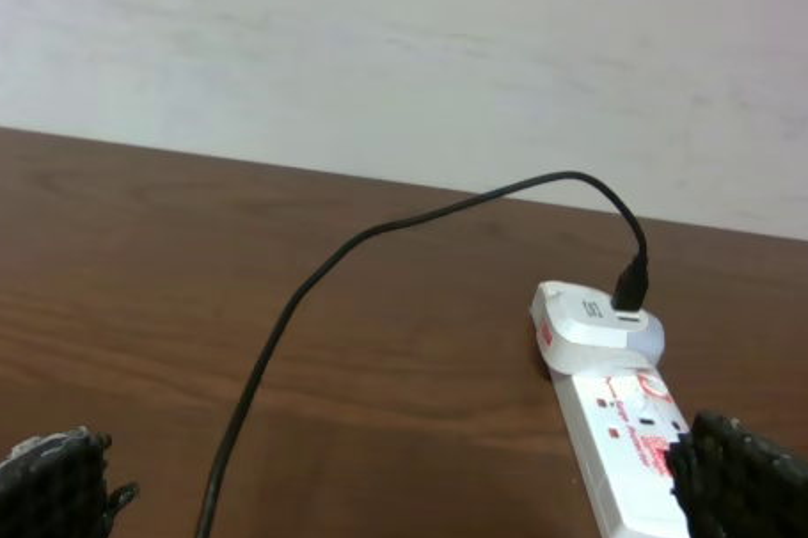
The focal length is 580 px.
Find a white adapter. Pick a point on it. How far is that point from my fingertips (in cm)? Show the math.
Where the fingertips would meet: pixel (375, 477), depth ≈ 9.5 cm
White adapter: pixel (601, 341), depth ≈ 33.2 cm
Forward = object depth - fingertip depth = 33.2 - 9.5 = 23.7 cm
Right of the fingertips ≈ 13.0 cm
Down from the fingertips ≈ 0.9 cm
Distance = √(forward² + right² + down²) = √(23.7² + 13.0² + 0.9²) = 27.0 cm
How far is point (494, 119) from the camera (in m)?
0.586
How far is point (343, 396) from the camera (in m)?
0.339
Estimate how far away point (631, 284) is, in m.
0.339
